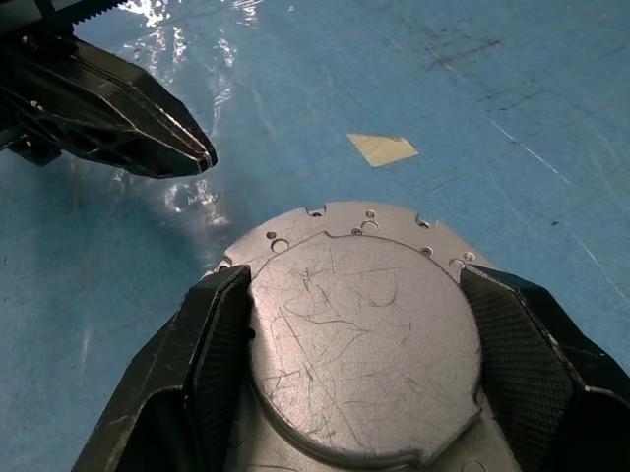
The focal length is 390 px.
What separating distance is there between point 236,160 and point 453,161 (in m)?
0.106

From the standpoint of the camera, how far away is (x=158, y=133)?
10.6cm

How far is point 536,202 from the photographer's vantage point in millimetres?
164

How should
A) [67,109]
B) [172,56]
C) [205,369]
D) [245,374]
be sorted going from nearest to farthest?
[205,369]
[245,374]
[67,109]
[172,56]

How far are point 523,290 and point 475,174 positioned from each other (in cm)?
11.1

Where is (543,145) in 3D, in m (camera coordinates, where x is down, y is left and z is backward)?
(-0.045, -0.110, -0.182)

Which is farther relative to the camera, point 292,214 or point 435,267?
point 292,214

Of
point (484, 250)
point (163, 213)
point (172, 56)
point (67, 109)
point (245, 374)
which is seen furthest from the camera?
point (172, 56)

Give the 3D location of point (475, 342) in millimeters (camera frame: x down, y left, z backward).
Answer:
(22, -36, -84)

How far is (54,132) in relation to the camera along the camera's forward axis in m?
0.118

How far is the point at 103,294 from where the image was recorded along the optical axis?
159 mm

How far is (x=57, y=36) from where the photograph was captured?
118mm

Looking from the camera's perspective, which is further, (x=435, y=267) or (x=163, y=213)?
(x=163, y=213)

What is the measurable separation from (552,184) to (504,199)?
0.076ft

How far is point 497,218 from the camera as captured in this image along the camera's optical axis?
0.161 m

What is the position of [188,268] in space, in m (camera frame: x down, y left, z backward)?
(0.012, 0.051, -0.163)

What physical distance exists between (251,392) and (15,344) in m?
0.122

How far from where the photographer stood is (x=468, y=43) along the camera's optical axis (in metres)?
0.237

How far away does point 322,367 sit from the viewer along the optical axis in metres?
0.082

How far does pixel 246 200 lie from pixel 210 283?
10.0 centimetres

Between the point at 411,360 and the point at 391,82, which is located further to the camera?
the point at 391,82

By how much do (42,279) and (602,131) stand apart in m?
0.266

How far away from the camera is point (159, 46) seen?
0.903 feet
